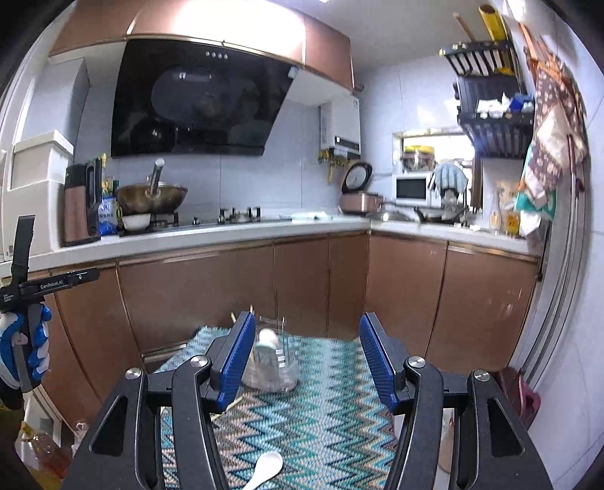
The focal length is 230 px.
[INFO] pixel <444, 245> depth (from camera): 91.9 cm
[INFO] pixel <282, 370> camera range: 45.4 cm
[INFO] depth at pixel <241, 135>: 112.2 cm
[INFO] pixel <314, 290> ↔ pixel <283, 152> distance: 96.5 cm
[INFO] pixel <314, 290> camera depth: 105.6 cm
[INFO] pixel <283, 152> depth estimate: 145.2 cm
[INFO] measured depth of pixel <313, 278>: 103.3 cm
